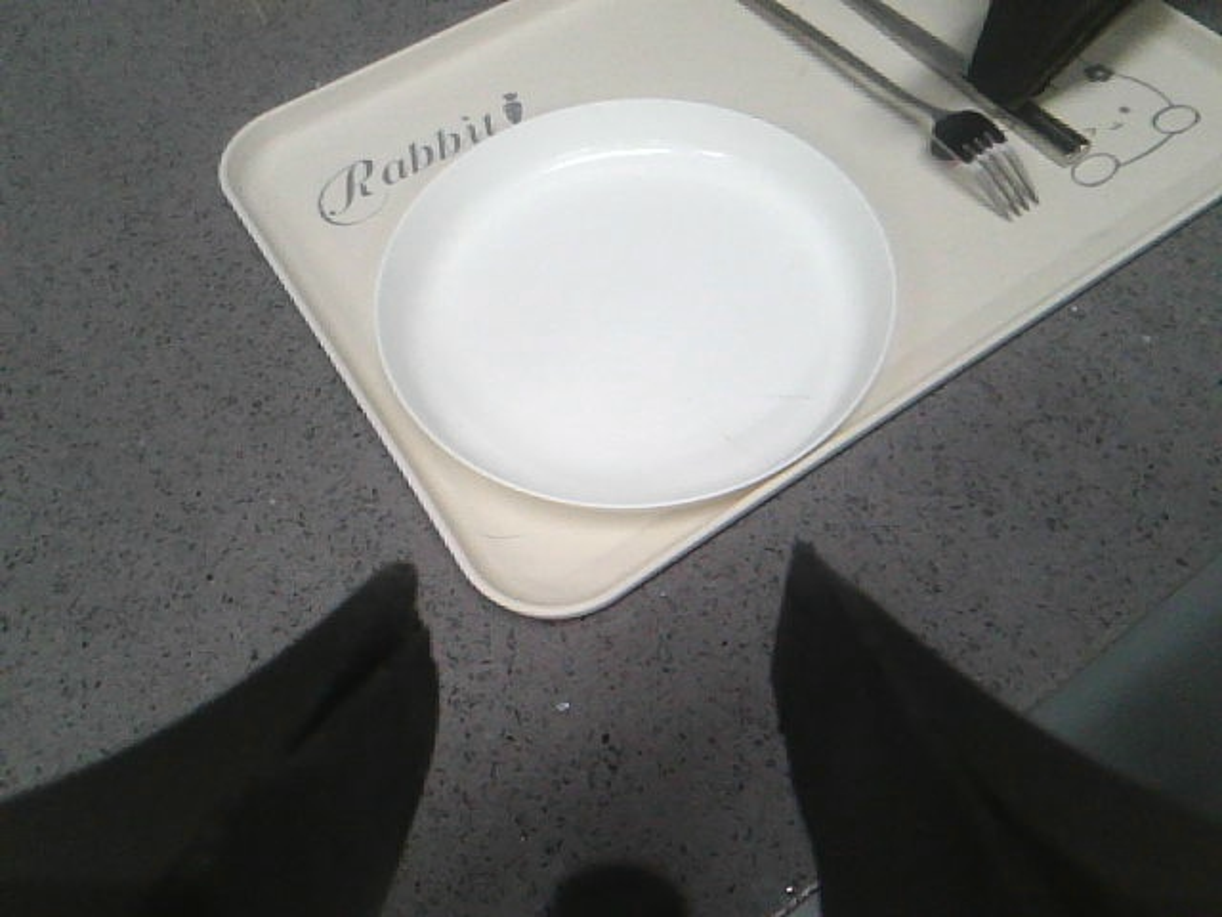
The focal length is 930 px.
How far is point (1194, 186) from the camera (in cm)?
36.6
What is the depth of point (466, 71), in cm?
43.0
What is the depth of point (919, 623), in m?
0.285
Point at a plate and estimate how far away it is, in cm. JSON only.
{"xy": [638, 295], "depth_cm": 35.2}
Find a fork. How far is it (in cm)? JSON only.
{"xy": [969, 138], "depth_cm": 36.7}
